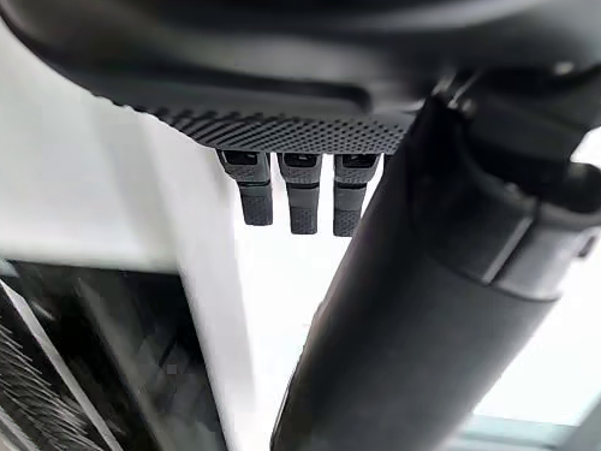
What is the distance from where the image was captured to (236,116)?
7.0 centimetres

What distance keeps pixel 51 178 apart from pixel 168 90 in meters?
0.228

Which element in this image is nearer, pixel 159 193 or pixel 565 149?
pixel 565 149

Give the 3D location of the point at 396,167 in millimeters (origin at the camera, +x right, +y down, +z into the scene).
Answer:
(15, -9, 57)

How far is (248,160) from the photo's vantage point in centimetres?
12.7

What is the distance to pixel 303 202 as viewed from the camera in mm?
164

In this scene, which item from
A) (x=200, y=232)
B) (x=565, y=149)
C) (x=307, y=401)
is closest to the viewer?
(x=565, y=149)

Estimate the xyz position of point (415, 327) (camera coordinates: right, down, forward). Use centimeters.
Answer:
(1.8, 1.6, 5.5)

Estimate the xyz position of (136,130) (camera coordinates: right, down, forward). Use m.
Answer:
(-0.089, -0.051, 0.209)

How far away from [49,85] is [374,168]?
185 millimetres

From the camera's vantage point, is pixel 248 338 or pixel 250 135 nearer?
pixel 250 135

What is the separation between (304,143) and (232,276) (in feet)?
0.501

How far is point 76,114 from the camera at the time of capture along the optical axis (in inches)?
8.38

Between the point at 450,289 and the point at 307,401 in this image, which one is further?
the point at 307,401

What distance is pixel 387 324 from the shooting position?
0.058 meters

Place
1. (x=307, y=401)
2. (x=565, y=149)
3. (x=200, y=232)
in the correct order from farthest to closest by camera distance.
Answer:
(x=200, y=232) → (x=307, y=401) → (x=565, y=149)

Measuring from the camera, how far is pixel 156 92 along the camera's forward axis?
0.062 meters

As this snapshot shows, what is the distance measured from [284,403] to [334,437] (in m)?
0.018

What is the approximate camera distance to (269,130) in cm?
8.3

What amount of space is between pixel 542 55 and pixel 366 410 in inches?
2.42

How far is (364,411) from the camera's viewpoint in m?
0.064

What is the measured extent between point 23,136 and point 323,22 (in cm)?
24.9

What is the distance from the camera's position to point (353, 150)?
3.62 inches
